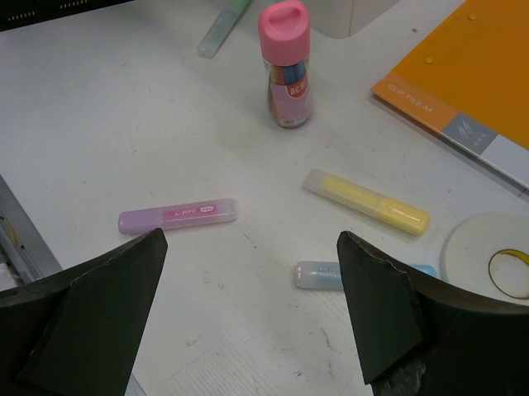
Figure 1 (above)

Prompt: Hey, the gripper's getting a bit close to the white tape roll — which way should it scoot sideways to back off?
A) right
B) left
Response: B

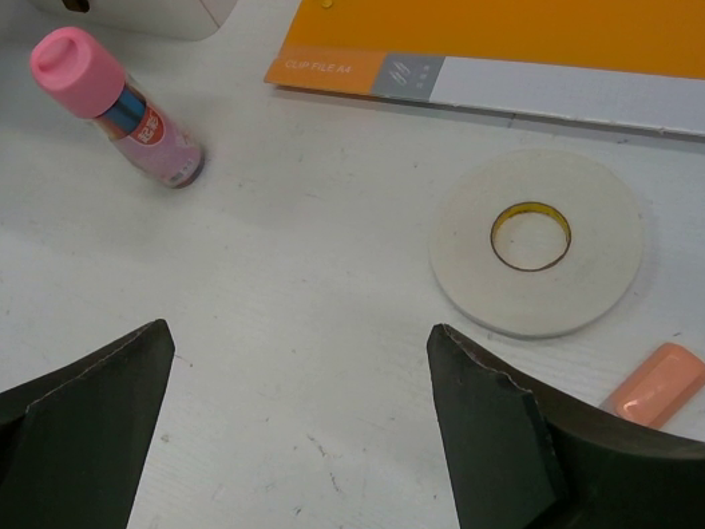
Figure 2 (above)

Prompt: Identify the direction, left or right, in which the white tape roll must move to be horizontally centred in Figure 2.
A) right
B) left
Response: B

